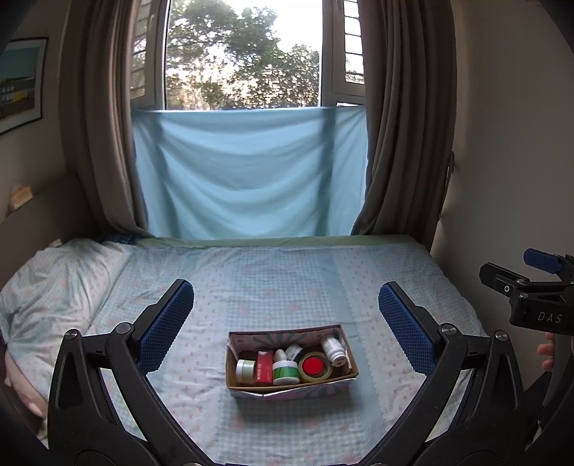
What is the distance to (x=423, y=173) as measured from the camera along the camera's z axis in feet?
3.200

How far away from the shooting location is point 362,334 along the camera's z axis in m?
0.614

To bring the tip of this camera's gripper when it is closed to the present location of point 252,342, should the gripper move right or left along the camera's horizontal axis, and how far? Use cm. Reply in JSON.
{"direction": "left", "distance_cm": 9.9}

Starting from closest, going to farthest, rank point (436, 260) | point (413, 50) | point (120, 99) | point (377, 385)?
point (377, 385) < point (413, 50) < point (120, 99) < point (436, 260)

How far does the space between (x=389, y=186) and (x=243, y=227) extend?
2.733 ft

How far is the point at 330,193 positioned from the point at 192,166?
30.70 inches

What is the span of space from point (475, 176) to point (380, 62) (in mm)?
685

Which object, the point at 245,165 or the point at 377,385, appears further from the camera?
the point at 245,165

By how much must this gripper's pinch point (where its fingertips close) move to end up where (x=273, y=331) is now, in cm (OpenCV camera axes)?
(-3.6, 26.5, 41.0)

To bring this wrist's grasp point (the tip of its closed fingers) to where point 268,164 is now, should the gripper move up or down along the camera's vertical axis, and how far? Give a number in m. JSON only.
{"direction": "up", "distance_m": 0.323}

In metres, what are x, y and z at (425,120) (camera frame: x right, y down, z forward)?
(0.667, -0.481, 0.835)

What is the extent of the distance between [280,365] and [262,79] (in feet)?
3.922

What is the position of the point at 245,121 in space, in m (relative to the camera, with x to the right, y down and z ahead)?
(-0.207, -0.489, 1.012)

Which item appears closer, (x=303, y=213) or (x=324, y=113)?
(x=324, y=113)

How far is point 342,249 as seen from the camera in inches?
39.12

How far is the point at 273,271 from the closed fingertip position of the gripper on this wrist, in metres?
0.769

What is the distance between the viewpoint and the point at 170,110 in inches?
37.15

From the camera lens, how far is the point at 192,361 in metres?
0.509

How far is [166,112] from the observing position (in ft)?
3.085

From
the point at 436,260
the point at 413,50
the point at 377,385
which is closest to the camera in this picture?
the point at 377,385

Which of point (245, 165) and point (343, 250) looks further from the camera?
point (245, 165)

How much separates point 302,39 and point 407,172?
873 millimetres

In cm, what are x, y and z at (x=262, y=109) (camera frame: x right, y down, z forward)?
(-12.6, -54.8, 99.4)

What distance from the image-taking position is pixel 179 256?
92.7cm

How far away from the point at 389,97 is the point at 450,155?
1.462ft

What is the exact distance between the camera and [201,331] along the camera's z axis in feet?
2.006

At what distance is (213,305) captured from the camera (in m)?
0.713
